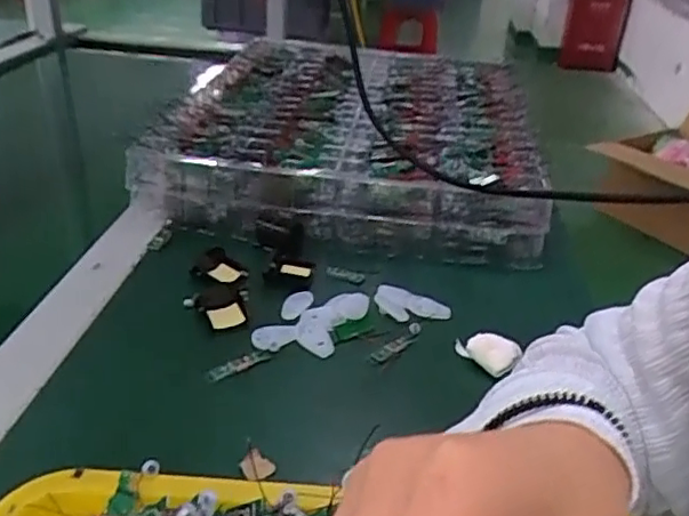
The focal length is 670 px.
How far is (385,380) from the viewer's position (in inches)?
19.02

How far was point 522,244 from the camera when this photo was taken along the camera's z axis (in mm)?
616

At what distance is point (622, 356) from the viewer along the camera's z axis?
0.324m

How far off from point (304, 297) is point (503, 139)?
324mm

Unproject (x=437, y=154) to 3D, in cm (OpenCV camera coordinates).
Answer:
(9.3, -10.4, 67.0)

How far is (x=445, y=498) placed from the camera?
0.146 metres

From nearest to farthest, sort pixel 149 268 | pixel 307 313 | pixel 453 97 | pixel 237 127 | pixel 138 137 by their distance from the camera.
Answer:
pixel 307 313 < pixel 149 268 < pixel 138 137 < pixel 237 127 < pixel 453 97

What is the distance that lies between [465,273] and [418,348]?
13.2 cm

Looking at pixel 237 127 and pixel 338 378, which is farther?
pixel 237 127

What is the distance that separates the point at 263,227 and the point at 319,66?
43.5 centimetres

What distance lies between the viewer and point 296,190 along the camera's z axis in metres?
0.632

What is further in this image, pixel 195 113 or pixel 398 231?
pixel 195 113

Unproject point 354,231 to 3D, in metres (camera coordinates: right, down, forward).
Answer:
(0.010, -0.026, 0.640)

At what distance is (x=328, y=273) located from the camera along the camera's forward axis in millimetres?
592

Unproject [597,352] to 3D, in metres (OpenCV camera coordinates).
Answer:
(0.128, 0.048, 0.336)

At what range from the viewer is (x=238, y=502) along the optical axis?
0.338 metres

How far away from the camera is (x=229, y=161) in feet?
2.044

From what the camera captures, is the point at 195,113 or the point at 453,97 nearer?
the point at 195,113

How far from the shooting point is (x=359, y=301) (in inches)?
21.46

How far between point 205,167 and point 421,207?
0.205m

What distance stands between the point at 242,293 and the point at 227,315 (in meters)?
0.043

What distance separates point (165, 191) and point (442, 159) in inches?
10.71

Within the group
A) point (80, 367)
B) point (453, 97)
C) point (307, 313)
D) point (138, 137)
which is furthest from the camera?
point (453, 97)
